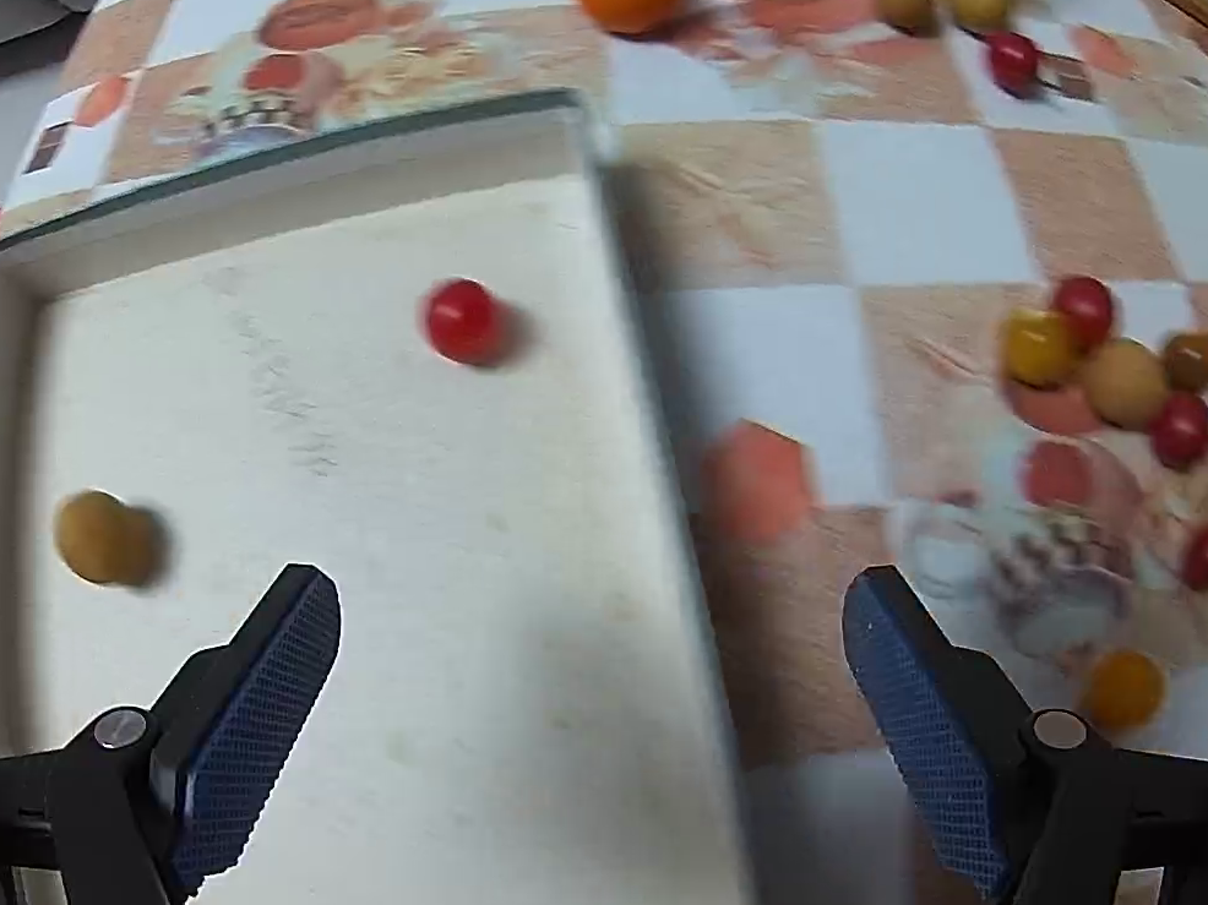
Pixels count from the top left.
Q: Which word wrongly describes where the tan round fruit at (102, 539) is relative to the red cherry tomato at (463, 321), left or right?
A: right
Q: Sweeping your eyes across this photo in one direction, from which side, left or right, should you start so that the red cherry tomato at (463, 321) is seen before the tan round fruit at (102, 539)?
A: right
